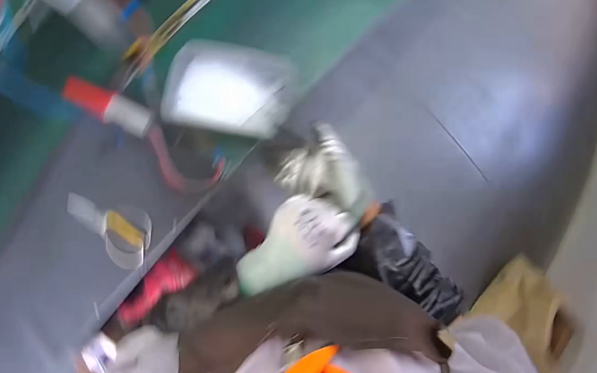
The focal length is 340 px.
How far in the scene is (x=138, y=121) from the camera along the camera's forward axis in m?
0.586

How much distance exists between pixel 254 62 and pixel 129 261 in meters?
0.476

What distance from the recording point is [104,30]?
1.506 feet

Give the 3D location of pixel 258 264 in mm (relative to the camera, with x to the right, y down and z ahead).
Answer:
(-44, 87, 366)

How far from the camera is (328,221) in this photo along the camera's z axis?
35.6 cm

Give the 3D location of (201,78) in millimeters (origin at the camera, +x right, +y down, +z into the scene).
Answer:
(-183, -216, 618)

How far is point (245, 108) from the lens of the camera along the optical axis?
0.619 m

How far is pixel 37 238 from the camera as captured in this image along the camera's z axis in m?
0.572

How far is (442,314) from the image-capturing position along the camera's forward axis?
1.188ft

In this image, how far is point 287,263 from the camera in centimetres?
35.2

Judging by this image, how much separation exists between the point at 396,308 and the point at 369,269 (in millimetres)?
149

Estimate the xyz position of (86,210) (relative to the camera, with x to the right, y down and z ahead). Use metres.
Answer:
(-0.441, 0.047, 0.600)

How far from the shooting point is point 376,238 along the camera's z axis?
401mm

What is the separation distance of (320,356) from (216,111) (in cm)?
51.5

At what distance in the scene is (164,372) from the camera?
0.228 metres
